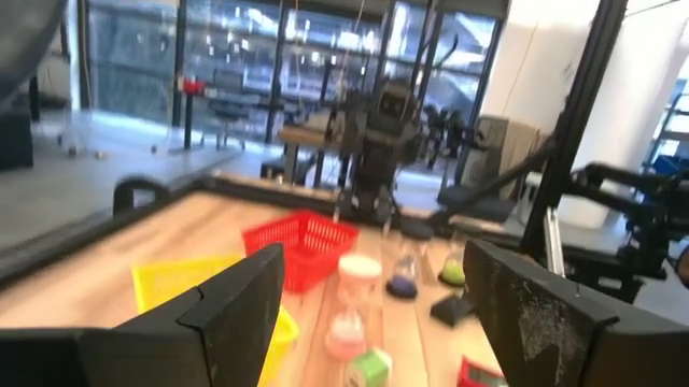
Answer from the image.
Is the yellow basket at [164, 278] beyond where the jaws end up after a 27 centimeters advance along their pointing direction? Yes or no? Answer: no
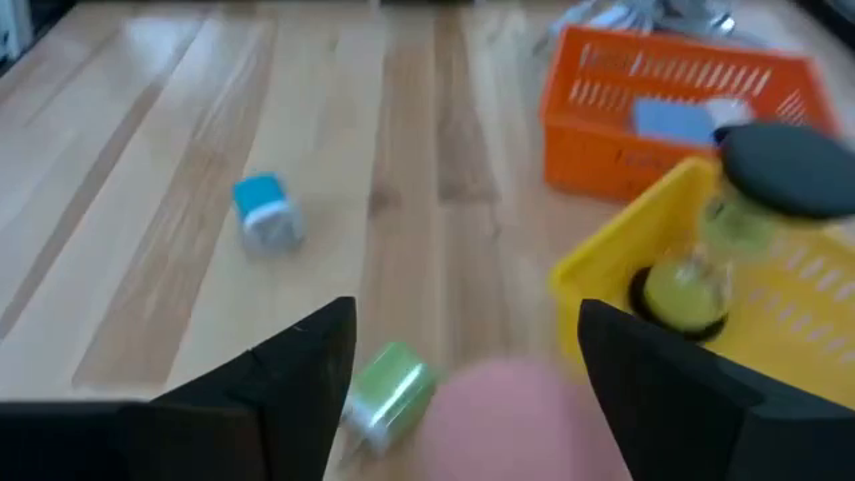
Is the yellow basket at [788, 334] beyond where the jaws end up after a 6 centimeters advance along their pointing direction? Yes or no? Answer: yes
